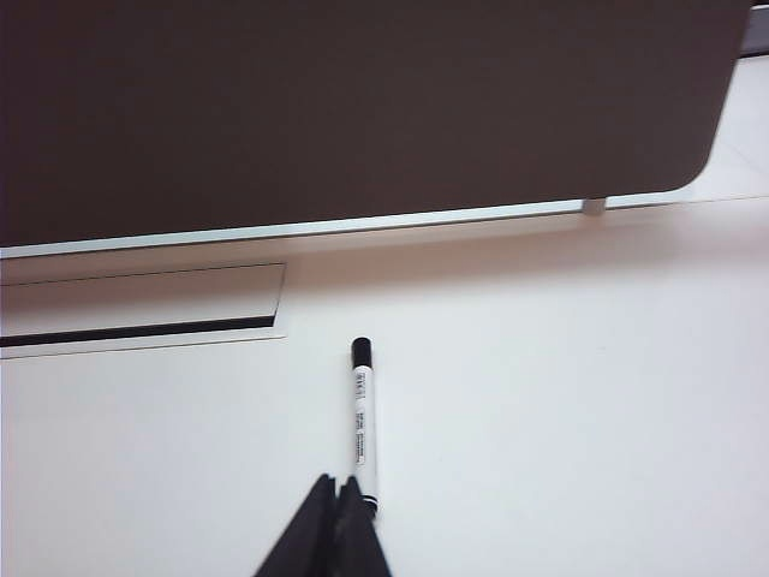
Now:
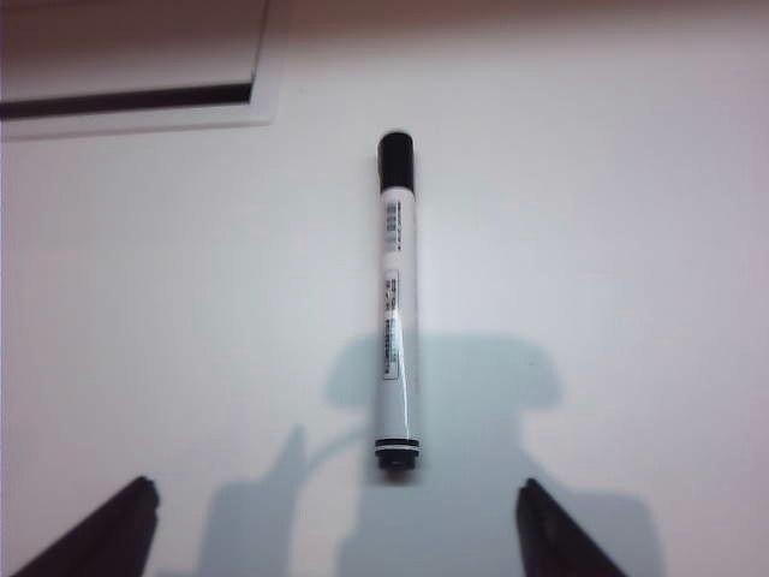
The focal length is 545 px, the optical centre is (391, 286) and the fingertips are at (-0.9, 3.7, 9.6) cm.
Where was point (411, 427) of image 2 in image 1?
[372, 490]
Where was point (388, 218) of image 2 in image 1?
[358, 381]
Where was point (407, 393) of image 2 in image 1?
[370, 472]
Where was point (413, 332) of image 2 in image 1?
[374, 442]
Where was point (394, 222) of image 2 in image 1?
[361, 383]
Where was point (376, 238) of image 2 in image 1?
[351, 393]
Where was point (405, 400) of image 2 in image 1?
[369, 475]
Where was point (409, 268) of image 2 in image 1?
[370, 407]
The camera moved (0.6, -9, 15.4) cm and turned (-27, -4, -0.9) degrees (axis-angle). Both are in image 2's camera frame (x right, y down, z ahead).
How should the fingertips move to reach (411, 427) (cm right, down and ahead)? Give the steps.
Same point in image 1: (372, 490)
Lens distortion: small
With the camera's turn undone = (372, 490) rotated by (27, 4, 0.9) degrees = (410, 224)
Parallax in y = 224 - 427 = -203 px
Pixels from centre = 224 - 286 = -62 px
Depth = (focal length × move down - pixels from centre × move ahead) / parallax = (545 × (-9) - (-62) × 15.4) / (-203) = (-4905 - (-954.8)) / (-203) = -3950.2 / (-203) = 19.5 cm
Right of the camera = (x - centre x) × depth / focal length = (411 - 391) × 19.5 / 545 = 0.7 cm
Down from the camera = (y - centre y) × depth / focal length = (427 - 286) × 19.5 / 545 = 5.0 cm
Offset = (right, down, depth) - fingertips = (0.7, 5.0, 19.5) - (-0.9, 3.7, 9.6) = (1.6, 1.3, 9.9) cm
Would closing now pinch that exact spot? no
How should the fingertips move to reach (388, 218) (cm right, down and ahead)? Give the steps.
Same point in image 1: (358, 381)
Lens distortion: small
With the camera's turn undone = (358, 381) rotated by (27, 4, 0.9) degrees = (397, 118)
Parallax in y = 118 - 218 = -100 px
Pixels from centre = 118 - 286 = -168 px
Depth = (focal length × move down - pixels from centre × move ahead) / parallax = (545 × (-9) - (-168) × 15.4) / (-100) = (-4905 - (-2587.2)) / (-100) = -2317.8 / (-100) = 23.2 cm
Right of the camera = (x - centre x) × depth / focal length = (388 - 391) × 23.2 / 545 = -0.1 cm
Down from the camera = (y - centre y) × depth / focal length = (218 - 286) × 23.2 / 545 = -2.9 cm
Offset = (right, down, depth) - fingertips = (-0.1, -2.9, 23.2) - (-0.9, 3.7, 9.6) = (0.8, -6.6, 13.6) cm
Would closing now pinch that exact spot? no
